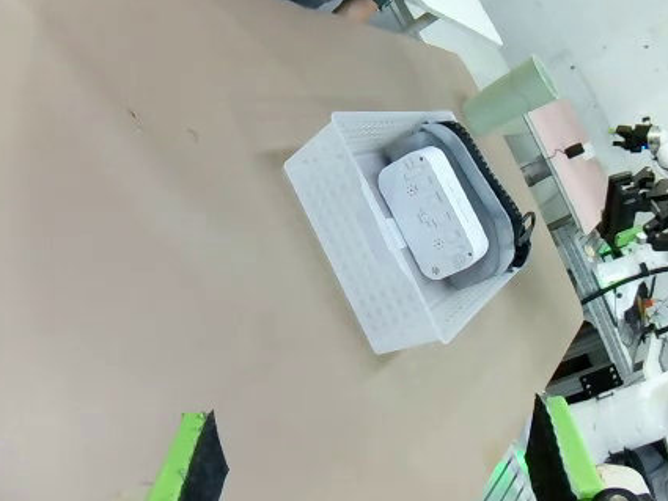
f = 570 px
Input: Depth to the basket seen at x=356, y=272, please. I need it in cm.
Output: I'd say 49.1 cm.
Input: What's farther from the viewpoint: point x=620, y=3 or point x=211, y=109?
Output: Point x=620, y=3 lies farther out.
Input: I want to know how far point x=497, y=112 is from the camera. I need it in cm.
Output: About 94.2 cm from the camera.
Input: Find the distance between point x=112, y=8 and the camera. I need it in cm.
Output: The camera is 42.1 cm from point x=112, y=8.
Input: What's the depth of point x=371, y=231 in this frame (cm)?
Output: Looks like 46.8 cm.
